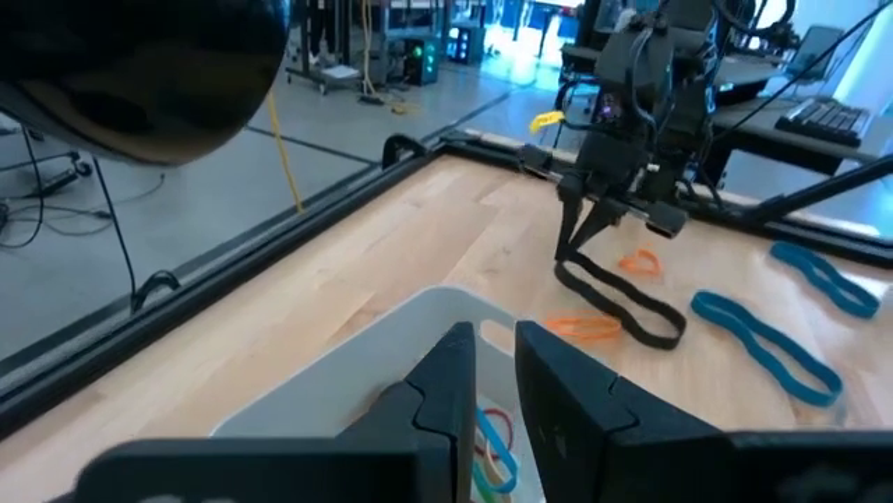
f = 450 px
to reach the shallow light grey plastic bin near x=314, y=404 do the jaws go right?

no

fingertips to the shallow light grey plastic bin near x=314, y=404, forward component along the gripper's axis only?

Estimated 0.119 m.

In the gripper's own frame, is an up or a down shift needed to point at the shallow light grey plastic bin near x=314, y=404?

It's down in the gripper's frame.

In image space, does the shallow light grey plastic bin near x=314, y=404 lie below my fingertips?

Yes.

